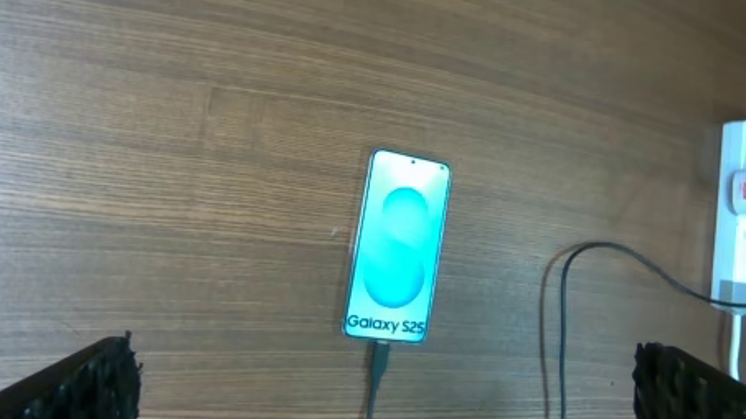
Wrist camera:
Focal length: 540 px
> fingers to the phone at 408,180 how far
Estimated at 0.332 m.
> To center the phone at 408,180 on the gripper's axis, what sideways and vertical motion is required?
It's 0.009 m right and 0.114 m down in the gripper's frame.
